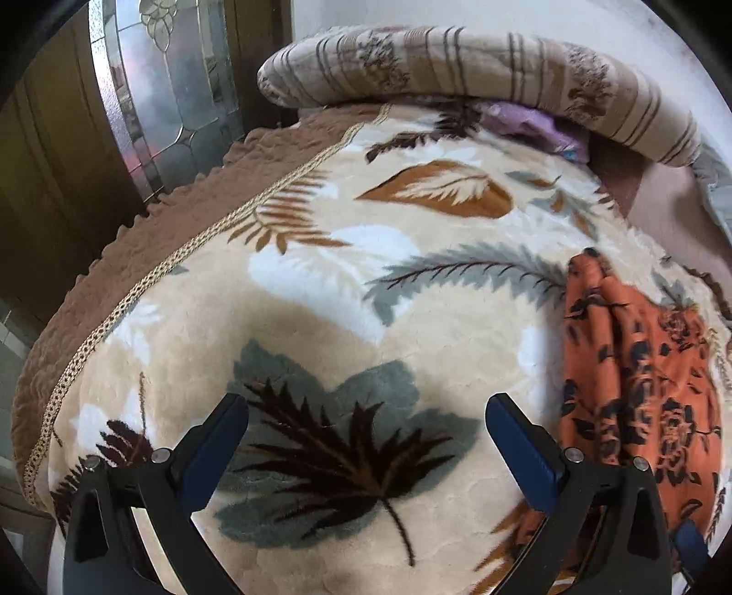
[request] Tell me how far into the scene the point at column 260, row 229 sits, measured from the camera. Use mm. No need to be exact.
[reply] 237
[request] What depth does the camera see the point at column 577, row 341 at, in mm? No need to be exact.
[reply] 158
[request] What is the distance between the point at column 169, row 457 and the point at column 260, row 229, measured point to point, in mm? No need to be exact.
[reply] 216
[request] how far away is the point at column 158, row 310 from the camera in this shot
Use mm. No need to be exact.
[reply] 179
[request] Where along the depth axis is the point at column 290, row 157, counting from the camera, in mm? No need to be exact.
[reply] 312
[request] Measure how far the point at column 158, row 310 and the point at column 328, row 186 are from each other. Use mm. No need to be exact.
[reply] 208
[request] What is the distance between the camera and the point at column 328, row 186, in mm? No need to be exact.
[reply] 279
[request] What's the distance from my viewpoint to the point at column 152, row 213, in mm? No need to be exact.
[reply] 251
